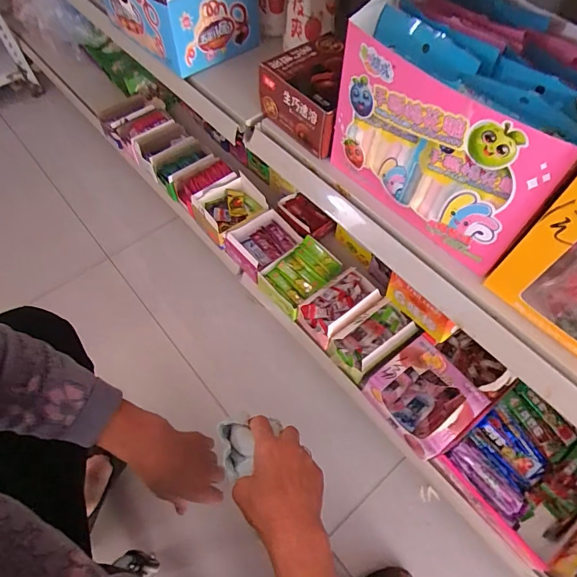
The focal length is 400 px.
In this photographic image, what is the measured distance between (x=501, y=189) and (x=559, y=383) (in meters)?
0.192

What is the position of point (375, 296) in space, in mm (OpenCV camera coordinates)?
(148, 13, 691)

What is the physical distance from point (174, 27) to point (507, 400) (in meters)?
0.731

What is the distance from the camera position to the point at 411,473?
764 mm

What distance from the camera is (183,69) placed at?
0.579m

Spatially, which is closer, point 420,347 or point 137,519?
point 420,347

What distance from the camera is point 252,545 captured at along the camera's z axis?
28.40 inches

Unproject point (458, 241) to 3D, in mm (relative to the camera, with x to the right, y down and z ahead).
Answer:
(175, -48, 416)

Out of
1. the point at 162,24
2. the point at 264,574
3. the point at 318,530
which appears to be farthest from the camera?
the point at 264,574

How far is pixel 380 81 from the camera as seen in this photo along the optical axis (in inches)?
14.51

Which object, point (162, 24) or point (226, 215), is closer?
point (162, 24)

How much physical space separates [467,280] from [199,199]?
549 mm

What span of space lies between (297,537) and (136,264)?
3.522 feet

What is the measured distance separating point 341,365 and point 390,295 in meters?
0.152

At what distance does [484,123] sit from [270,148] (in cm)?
29.0

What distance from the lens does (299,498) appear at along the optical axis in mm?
375

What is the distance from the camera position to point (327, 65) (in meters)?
0.487

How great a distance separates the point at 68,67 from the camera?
3.484ft

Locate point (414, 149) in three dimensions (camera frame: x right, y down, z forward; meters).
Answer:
(0.122, -0.134, 0.390)

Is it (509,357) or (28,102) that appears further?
(28,102)

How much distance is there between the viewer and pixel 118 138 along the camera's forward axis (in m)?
0.896

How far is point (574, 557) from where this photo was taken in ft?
1.693

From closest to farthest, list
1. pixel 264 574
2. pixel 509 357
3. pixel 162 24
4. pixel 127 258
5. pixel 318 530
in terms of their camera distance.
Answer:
1. pixel 318 530
2. pixel 509 357
3. pixel 162 24
4. pixel 264 574
5. pixel 127 258
